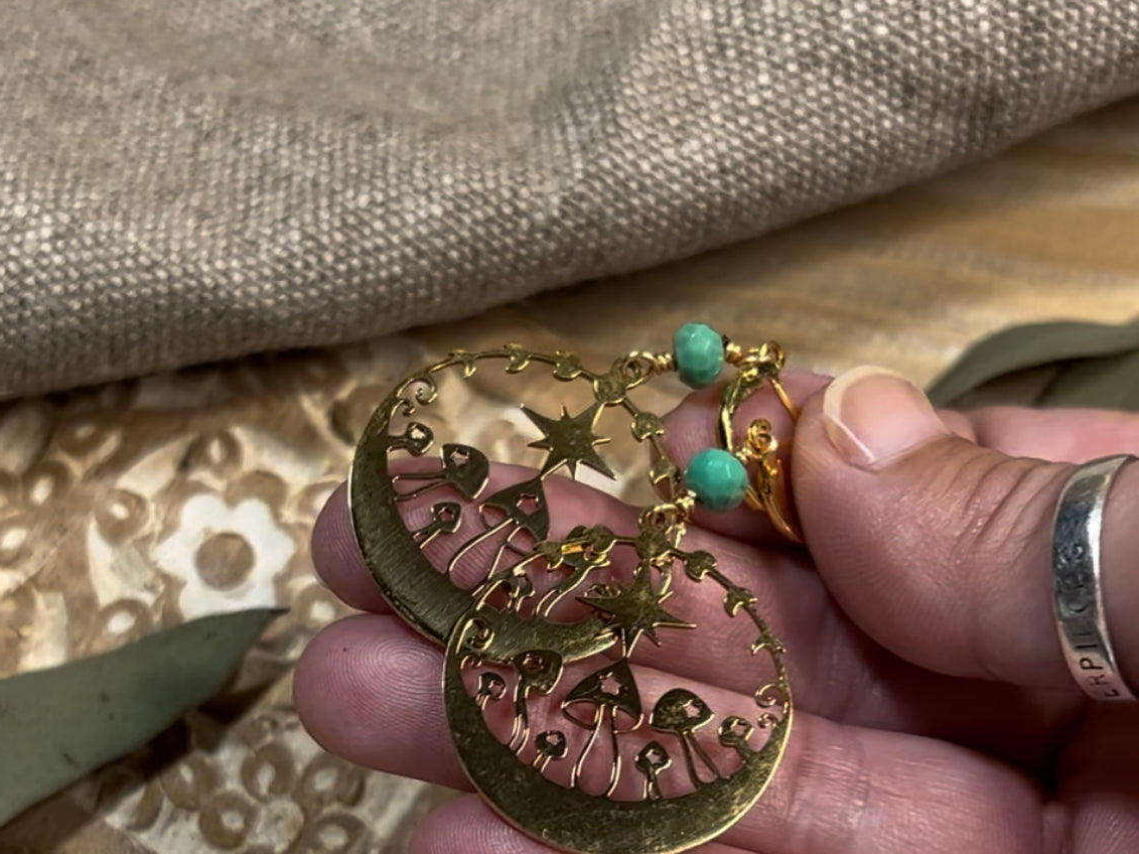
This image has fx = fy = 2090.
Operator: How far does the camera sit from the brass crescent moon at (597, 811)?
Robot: About 230 mm from the camera.
